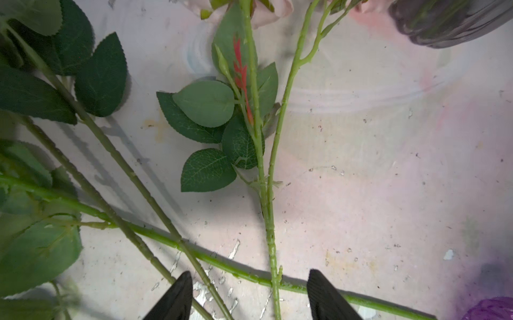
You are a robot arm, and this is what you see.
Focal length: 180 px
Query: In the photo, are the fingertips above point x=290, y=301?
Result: yes
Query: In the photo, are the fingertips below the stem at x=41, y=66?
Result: yes
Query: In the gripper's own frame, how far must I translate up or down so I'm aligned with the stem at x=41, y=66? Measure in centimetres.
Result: 9.3 centimeters up
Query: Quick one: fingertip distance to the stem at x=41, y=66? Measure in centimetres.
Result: roughly 17.0 centimeters
